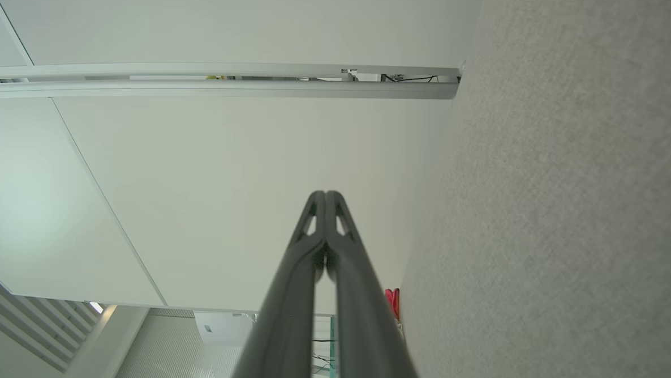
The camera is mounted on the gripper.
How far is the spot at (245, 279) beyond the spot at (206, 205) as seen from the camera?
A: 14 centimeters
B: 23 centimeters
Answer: B
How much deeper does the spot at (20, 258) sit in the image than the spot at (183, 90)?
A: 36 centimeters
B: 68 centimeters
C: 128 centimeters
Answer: A
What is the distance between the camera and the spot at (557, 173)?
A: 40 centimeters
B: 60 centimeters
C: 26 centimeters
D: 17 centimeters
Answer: D
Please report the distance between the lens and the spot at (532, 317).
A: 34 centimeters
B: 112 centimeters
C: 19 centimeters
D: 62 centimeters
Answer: C
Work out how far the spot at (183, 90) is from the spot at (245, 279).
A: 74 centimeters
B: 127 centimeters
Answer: A
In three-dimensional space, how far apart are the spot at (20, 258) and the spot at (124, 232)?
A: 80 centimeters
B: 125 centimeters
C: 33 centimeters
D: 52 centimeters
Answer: D
